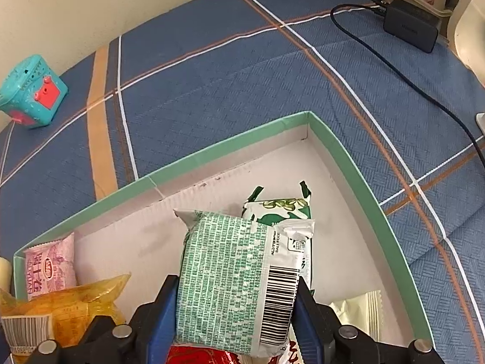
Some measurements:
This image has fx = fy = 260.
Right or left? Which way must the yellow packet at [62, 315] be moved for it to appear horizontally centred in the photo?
Right
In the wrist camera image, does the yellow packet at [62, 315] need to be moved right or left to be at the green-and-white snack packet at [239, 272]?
Right
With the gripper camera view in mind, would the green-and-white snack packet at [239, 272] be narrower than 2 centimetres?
No
